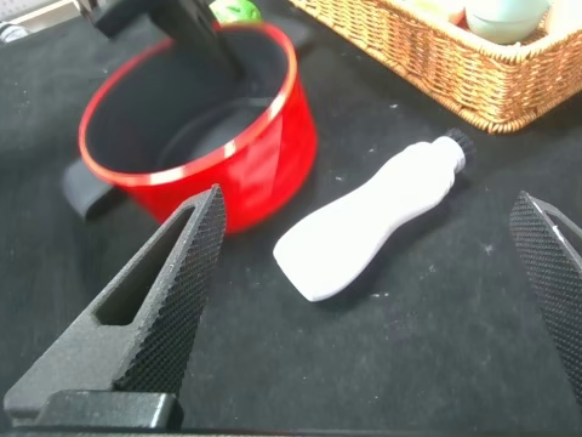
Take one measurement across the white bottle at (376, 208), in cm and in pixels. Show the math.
Real span ~ 14.9 cm
Edge pixels: (290, 281), (463, 136)
Apparent span = sqrt((463 - 290)**2 + (281 - 136)**2) = 226 px
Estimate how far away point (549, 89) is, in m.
0.294
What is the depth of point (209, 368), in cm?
22.5
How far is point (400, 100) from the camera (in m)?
0.344
